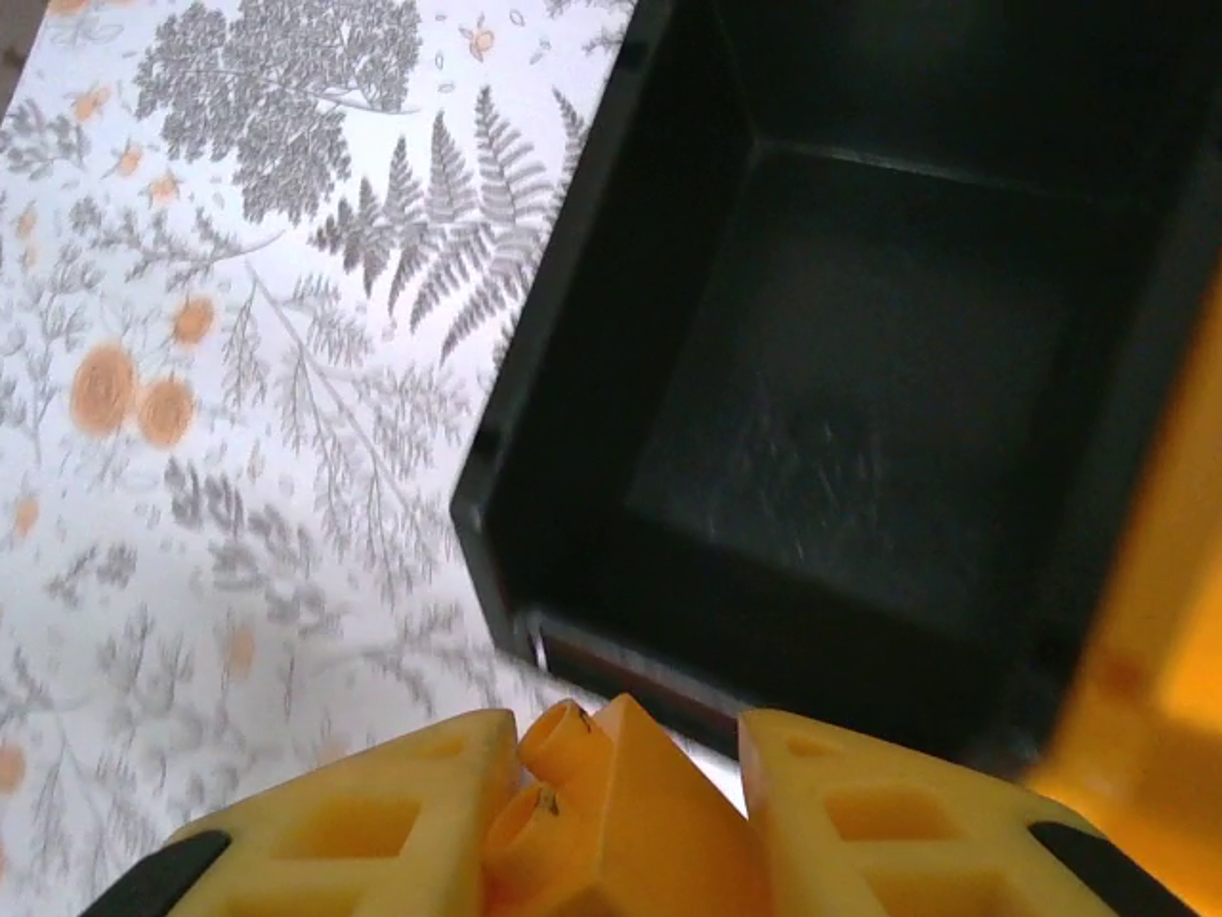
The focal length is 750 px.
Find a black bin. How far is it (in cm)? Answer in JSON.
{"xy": [860, 440], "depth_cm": 20.6}
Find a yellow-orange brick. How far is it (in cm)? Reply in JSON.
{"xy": [583, 768], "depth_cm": 7.8}
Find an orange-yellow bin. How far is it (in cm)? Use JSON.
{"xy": [1169, 631], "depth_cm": 11.3}
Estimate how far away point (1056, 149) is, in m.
0.18
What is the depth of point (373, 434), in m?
0.27
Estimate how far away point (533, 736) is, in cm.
8.4
